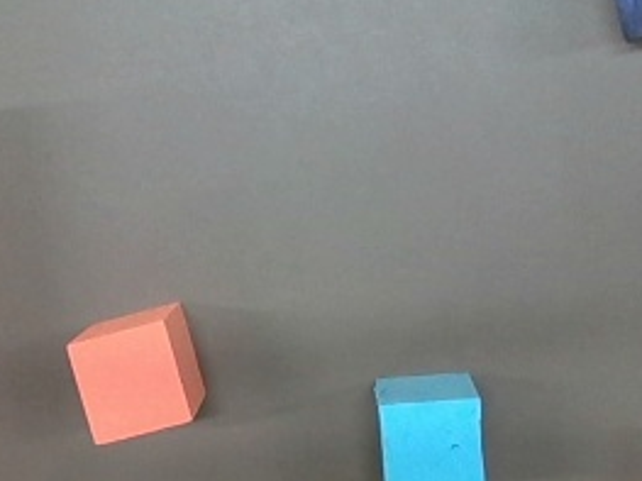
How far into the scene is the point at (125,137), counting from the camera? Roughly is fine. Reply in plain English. Somewhere near 58 cm.
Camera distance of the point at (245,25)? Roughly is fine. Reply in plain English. The depth is 58 cm.
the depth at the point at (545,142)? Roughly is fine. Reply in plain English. 58 cm from the camera.
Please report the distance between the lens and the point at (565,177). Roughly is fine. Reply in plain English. Approximately 58 cm.
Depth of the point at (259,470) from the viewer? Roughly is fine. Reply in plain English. Close to 61 cm.
